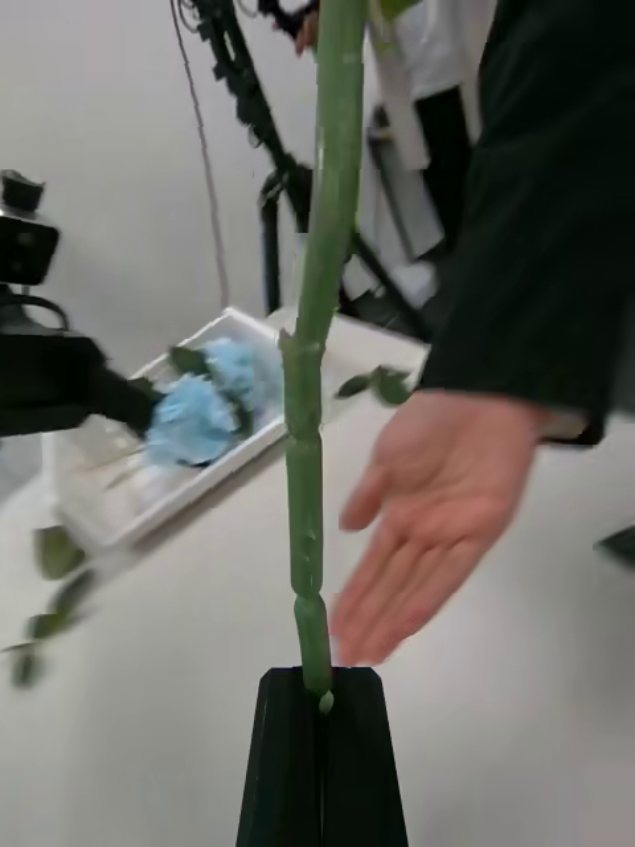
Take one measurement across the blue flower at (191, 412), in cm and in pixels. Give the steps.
Real size ≈ 12.5 cm
Edge pixels: (191, 376), (191, 465)
Size in pixels = 465 - 376 = 89 px
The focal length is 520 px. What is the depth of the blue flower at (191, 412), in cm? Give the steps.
Distance from the camera = focal length * real size / size in pixels = 520 * 12.5 / 89 = 73.0 cm
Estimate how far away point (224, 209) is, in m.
2.031
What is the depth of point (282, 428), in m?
0.710
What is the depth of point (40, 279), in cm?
32.4
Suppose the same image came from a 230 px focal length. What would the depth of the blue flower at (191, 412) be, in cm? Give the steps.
Distance from the camera = focal length * real size / size in pixels = 230 * 12.5 / 89 = 32.3 cm
